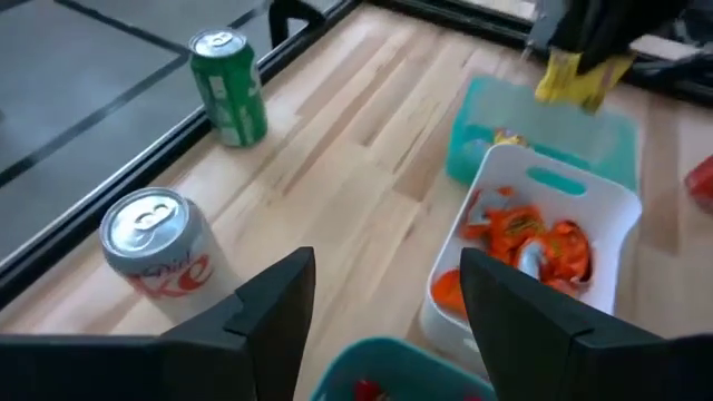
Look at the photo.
**Question:** Hit the silver soda can at x=159, y=244 from its right side, as seen in the image: would it move toward the picture's middle? Format: JSON
**Answer:** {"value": "no"}

**Question:** For the slowest grab of the green can at x=224, y=67, should the gripper parked at the right or left edge of the picture be used? Format: JSON
**Answer:** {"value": "right"}

**Question:** If they were exactly equal in size, which would fill more of the frame: the silver soda can at x=159, y=244 or the green can at x=224, y=67? Format: JSON
**Answer:** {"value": "the silver soda can"}

**Question:** Stretching a string straight from the camera to each, which of the green can at x=224, y=67 or the silver soda can at x=159, y=244 needs more string? Format: JSON
**Answer:** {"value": "the green can"}

